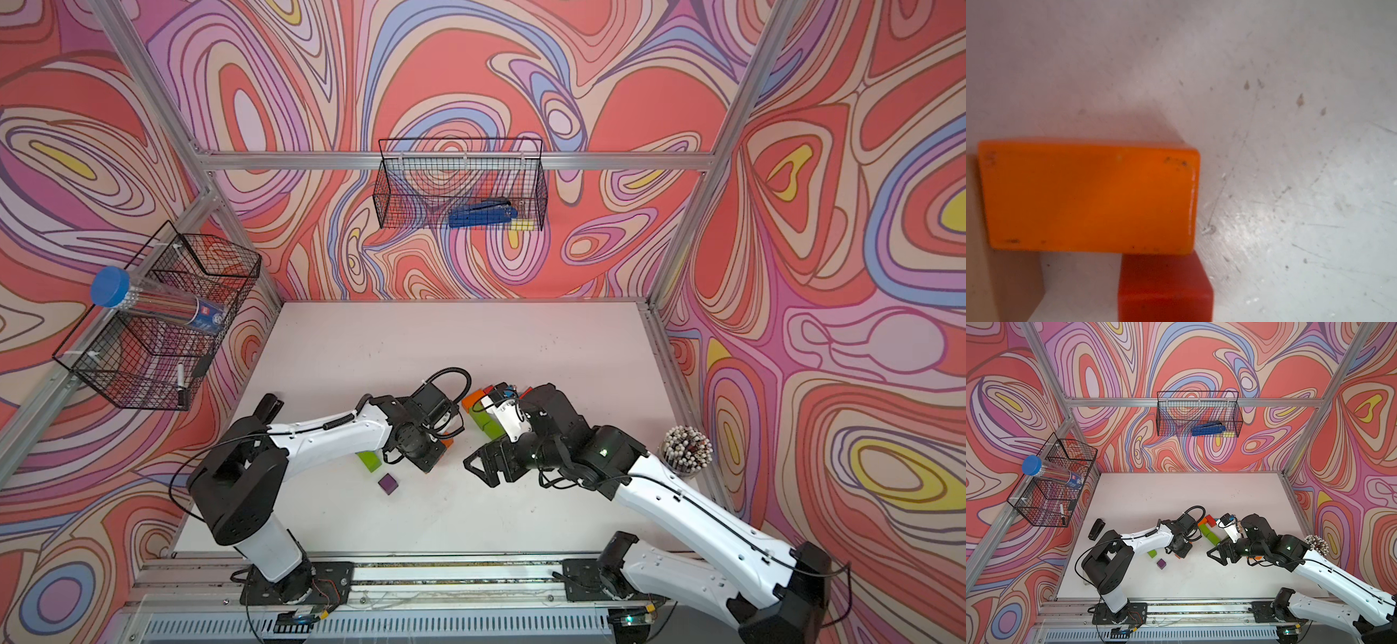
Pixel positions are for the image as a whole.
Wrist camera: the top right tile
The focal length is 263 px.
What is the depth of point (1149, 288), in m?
0.08
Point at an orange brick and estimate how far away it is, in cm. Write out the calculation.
Pixel: (1089, 197)
Edges: (982, 194), (1197, 199)
Apparent size = sqrt((1197 - 982)^2 + (199 - 194)^2) = 215 px
True size ≈ 5.9 cm
Distance = focal length * true size / apparent size = 263 * 5.9 / 215 = 7.2 cm
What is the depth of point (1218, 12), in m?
0.09
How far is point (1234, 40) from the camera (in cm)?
9.0
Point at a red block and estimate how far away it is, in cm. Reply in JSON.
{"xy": [1163, 295], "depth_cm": 7.5}
